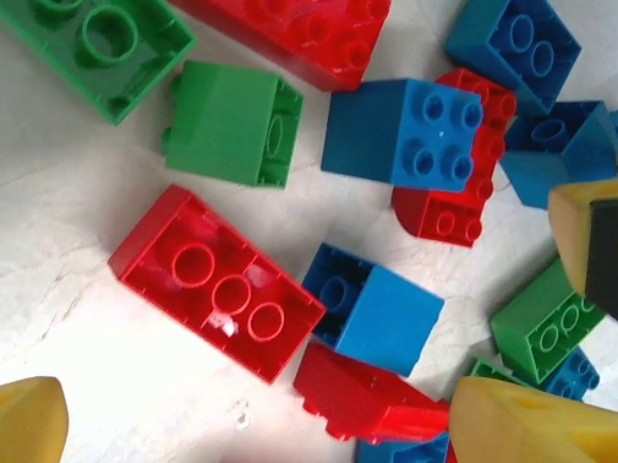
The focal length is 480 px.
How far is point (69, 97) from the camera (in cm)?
13.6
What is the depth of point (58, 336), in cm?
14.7
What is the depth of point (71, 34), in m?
0.124
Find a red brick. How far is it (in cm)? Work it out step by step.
Location: (220, 281)
Endpoints: (139, 223), (296, 349)
Span in pixels = √((296 − 139)² + (349 − 223)²) = 201 px
Actual span ≈ 6.5 cm
Depth = focal length × actual span ÷ span in pixels = 480 × 6.5 ÷ 201 = 15.5 cm
